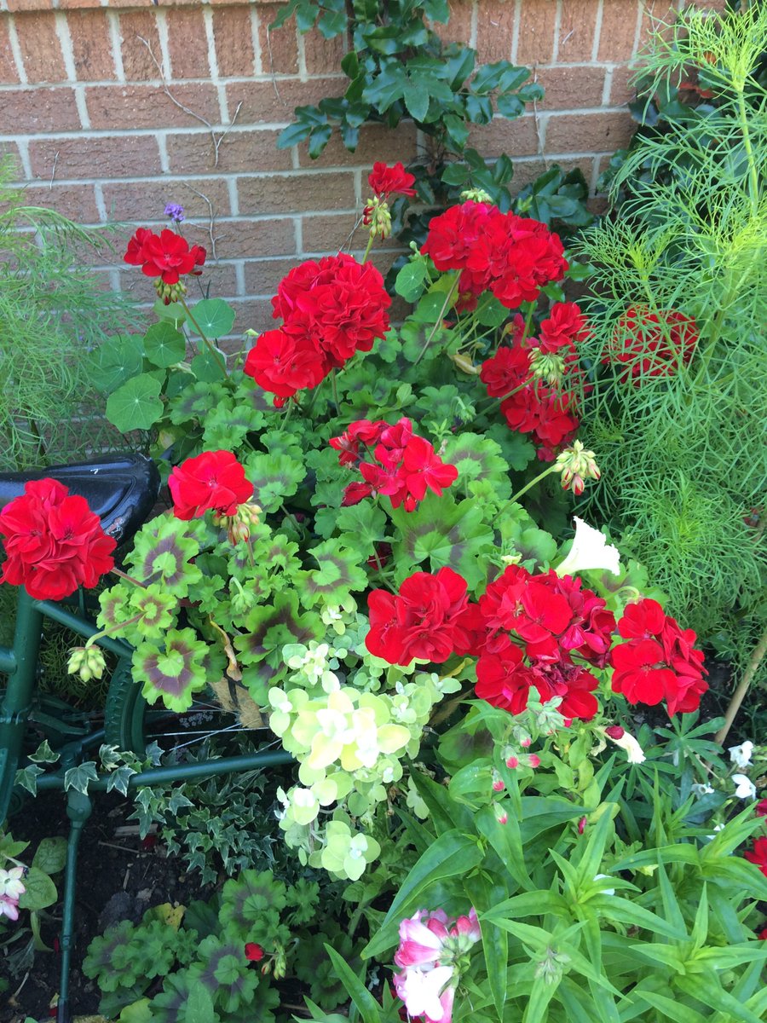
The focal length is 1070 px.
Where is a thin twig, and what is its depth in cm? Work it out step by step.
Location: (188, 109)
Edges: (136, 34), (222, 141)
Apparent size = sqrt((222 - 136)**2 + (141 - 34)**2) = 137 px
Actual size ~ 21.0 cm
Distance from the camera = focal length * actual size / apparent size = 1070 * 21.0 / 137 = 164.0 cm
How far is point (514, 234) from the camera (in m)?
1.281
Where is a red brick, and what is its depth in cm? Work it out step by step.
Location: (149, 106)
Edges: (88, 107), (216, 103)
Apparent size = sqrt((216 - 88)**2 + (107 - 103)**2) = 128 px
Actual size ~ 19.2 cm
Distance from the camera = focal length * actual size / apparent size = 1070 * 19.2 / 128 = 160.5 cm
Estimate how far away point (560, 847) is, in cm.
108.6
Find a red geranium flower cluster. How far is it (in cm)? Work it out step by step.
Location: (539, 379)
Edges: (539, 457), (557, 302)
Apparent size = sqrt((557 - 539)**2 + (457 - 302)**2) = 156 px
Actual size ~ 20.0 cm
Distance from the camera = focal length * actual size / apparent size = 1070 * 20.0 / 156 = 137.2 cm
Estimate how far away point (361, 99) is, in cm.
154.2
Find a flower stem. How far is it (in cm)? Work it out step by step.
Location: (438, 321)
Edges: (416, 365), (457, 277)
Apparent size = sqrt((457 - 416)**2 + (365 - 277)**2) = 97 px
Actual size ~ 12.3 cm
Distance from the camera = focal length * actual size / apparent size = 1070 * 12.3 / 97 = 135.7 cm
